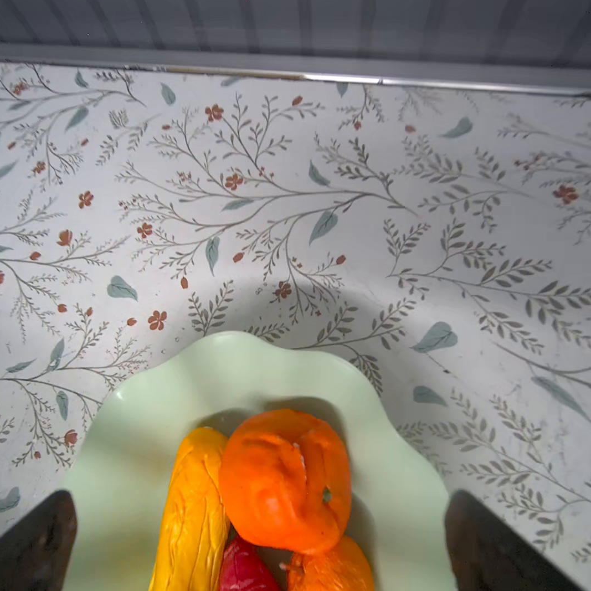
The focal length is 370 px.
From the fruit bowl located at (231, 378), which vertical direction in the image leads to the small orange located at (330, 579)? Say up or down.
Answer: down
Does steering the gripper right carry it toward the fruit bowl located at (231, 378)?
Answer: No
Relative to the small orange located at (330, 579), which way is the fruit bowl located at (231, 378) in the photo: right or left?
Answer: left
